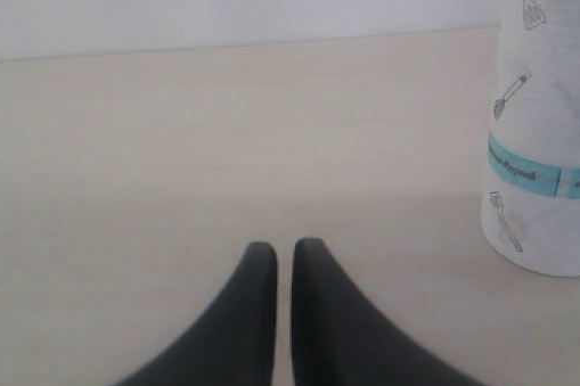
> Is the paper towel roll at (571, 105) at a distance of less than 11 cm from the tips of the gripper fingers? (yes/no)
No
